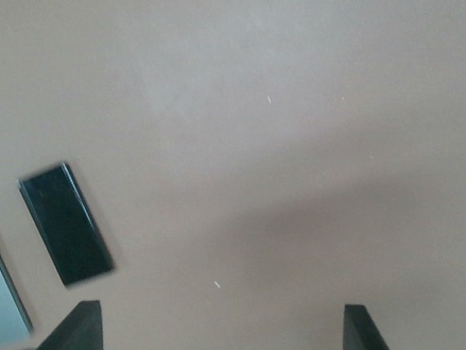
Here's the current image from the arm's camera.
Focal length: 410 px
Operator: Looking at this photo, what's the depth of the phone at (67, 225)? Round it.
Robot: Roughly 54 centimetres from the viewpoint.
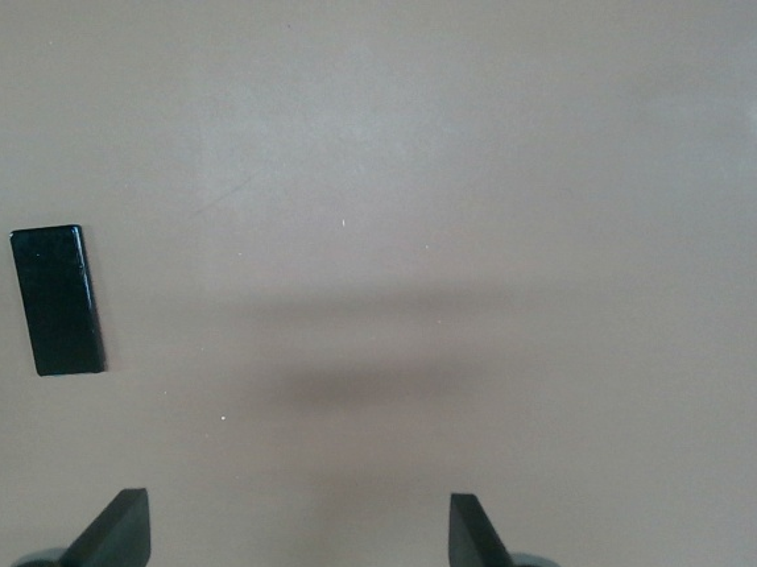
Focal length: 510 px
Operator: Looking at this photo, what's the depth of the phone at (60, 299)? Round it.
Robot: Roughly 53 centimetres from the viewpoint.
